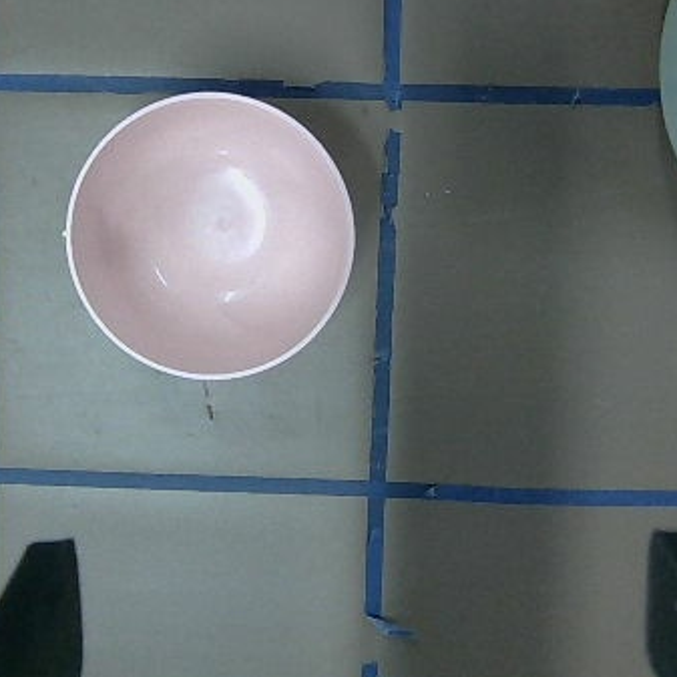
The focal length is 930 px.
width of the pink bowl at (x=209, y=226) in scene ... 14.7 cm
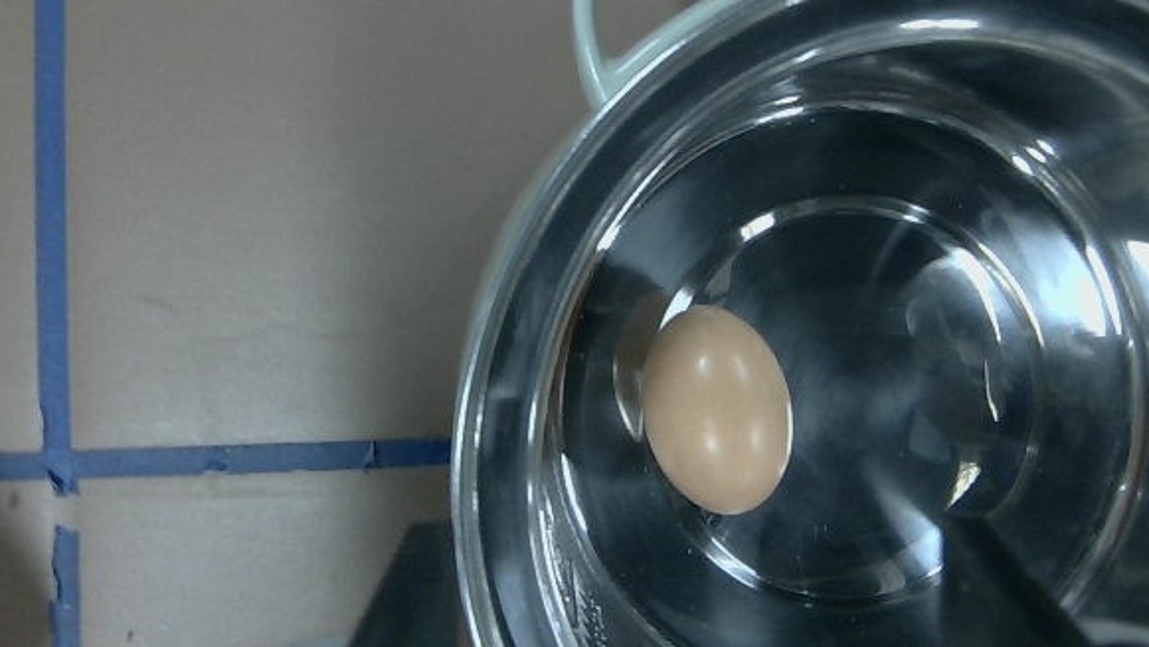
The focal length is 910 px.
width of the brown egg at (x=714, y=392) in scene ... 4.4 cm
